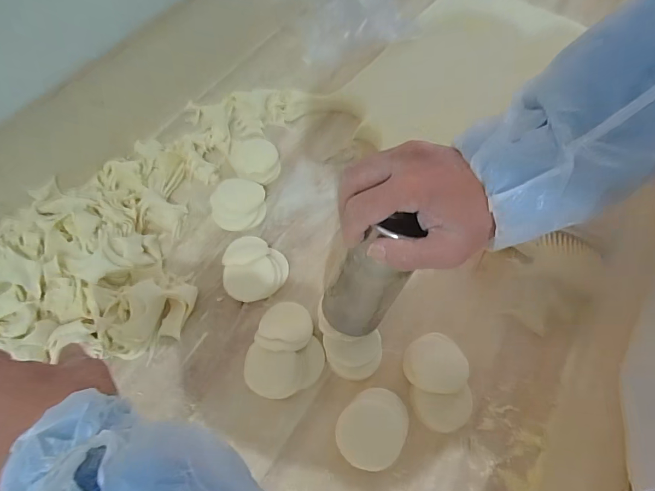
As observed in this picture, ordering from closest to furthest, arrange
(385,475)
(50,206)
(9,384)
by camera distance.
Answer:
(9,384)
(385,475)
(50,206)

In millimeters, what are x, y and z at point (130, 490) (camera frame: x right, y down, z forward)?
(-76, 94, 144)

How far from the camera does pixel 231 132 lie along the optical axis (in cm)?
54.9

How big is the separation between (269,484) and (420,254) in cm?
26.5

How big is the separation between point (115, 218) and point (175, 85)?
234mm

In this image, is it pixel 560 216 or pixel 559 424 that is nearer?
pixel 560 216

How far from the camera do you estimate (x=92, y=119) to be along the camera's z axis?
48.1 centimetres

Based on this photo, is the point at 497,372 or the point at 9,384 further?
the point at 497,372

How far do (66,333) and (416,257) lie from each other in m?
0.36

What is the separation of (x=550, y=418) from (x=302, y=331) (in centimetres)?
27.0

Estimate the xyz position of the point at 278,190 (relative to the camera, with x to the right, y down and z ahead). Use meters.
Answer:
(-0.067, -0.075, 0.505)

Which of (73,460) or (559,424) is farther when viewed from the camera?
(559,424)

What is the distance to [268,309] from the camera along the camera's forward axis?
42.7 cm

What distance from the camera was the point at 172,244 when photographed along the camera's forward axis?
46.1 centimetres

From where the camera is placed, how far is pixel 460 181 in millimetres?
225

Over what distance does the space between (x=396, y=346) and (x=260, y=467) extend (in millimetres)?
180

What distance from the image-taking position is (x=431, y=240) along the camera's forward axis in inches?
9.27

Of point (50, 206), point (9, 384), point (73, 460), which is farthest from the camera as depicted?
point (50, 206)

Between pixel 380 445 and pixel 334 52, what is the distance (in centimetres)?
59.3

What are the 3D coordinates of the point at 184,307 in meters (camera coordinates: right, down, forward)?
(-0.158, 0.069, 0.413)

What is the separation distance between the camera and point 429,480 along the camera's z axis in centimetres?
35.3

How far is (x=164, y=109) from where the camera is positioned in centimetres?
54.8

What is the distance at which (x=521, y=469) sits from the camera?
1.177ft
